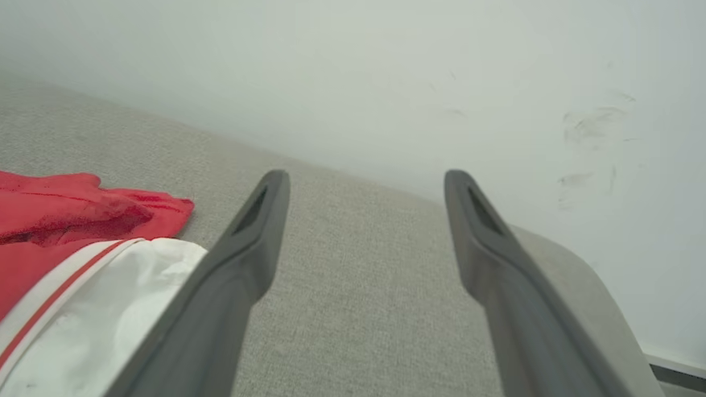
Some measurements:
[request] i need the depth for the grey fabric-covered tabletop located at (x=365, y=373)
[reply] 278 millimetres
[request] i need the depth for the spot at (x=436, y=248)
[reply] 403 millimetres
[request] i need the depth for the spot at (x=472, y=382)
[reply] 294 millimetres
[request] i need the depth for the spot at (x=510, y=42)
[reply] 509 millimetres
[request] i need the depth for the spot at (x=128, y=203)
[reply] 298 millimetres
[request] i need the depth for the spot at (x=604, y=271)
[reply] 677 millimetres
[request] Is the spot at (x=23, y=188) nearer to the point the photo was taken from than the spot at (x=502, y=51)?
[reply] yep
[request] Please estimate how far the grey fabric-covered tabletop located at (x=365, y=373) lies from the spot at (x=604, y=271).
[reply] 586 millimetres
